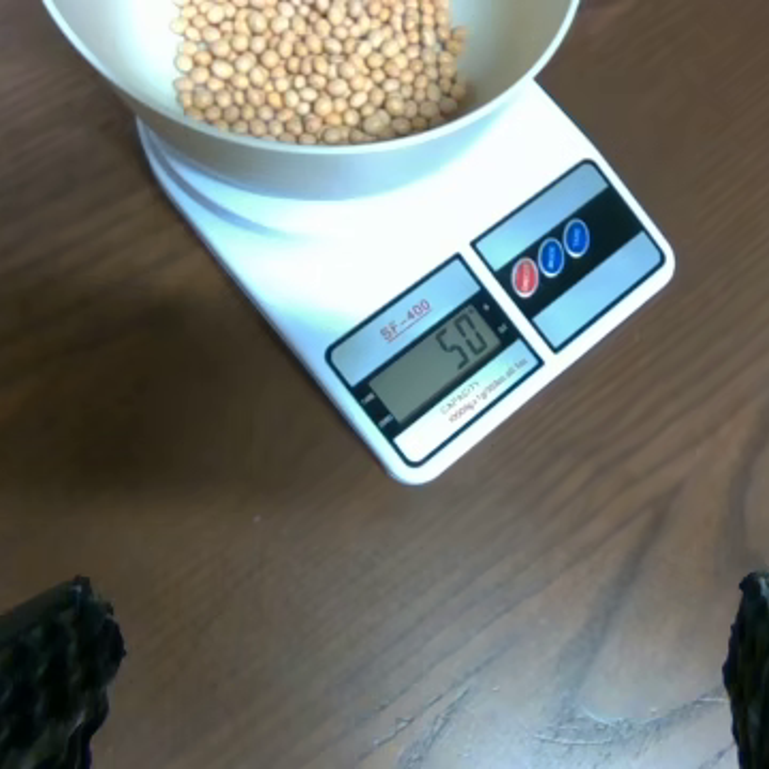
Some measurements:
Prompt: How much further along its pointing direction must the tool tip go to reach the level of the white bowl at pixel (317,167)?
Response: Around 13.3 centimetres forward.

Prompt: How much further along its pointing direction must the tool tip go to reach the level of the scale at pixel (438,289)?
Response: Around 18.8 centimetres forward.

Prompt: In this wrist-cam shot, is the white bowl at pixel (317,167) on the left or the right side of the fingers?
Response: Left!

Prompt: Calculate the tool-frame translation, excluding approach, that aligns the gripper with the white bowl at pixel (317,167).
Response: You'd move 3.1 centimetres left and 4.1 centimetres up.

